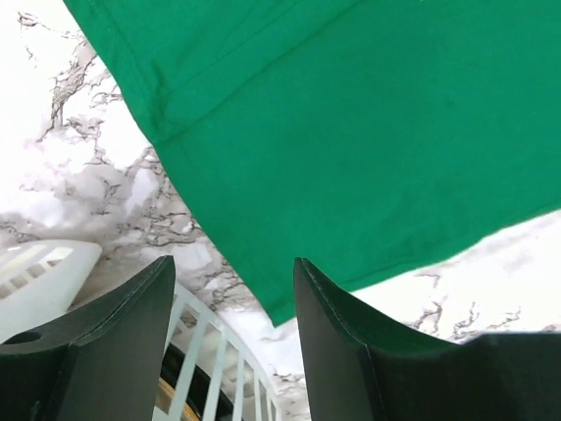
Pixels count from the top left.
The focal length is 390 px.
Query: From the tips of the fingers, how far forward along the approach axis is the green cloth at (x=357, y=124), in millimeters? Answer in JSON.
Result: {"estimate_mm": 121}
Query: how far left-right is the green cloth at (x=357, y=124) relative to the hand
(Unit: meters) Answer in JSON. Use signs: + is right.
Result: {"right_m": 0.075}
